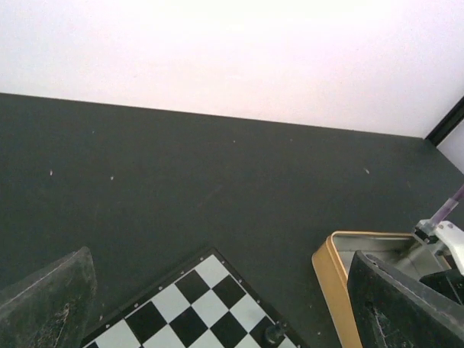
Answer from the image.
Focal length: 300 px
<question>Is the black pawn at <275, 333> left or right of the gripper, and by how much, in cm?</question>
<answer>5.8 to the right</answer>
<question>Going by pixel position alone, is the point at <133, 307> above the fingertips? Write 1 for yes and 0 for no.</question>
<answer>0</answer>
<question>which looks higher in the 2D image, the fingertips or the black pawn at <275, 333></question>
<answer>the fingertips</answer>
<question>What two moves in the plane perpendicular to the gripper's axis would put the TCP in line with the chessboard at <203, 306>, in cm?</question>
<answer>2.3 to the left, 21.6 down</answer>
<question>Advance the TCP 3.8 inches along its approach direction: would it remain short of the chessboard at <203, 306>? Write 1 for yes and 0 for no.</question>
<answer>1</answer>
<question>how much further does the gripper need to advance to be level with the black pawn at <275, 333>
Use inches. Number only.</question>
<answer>5.8</answer>
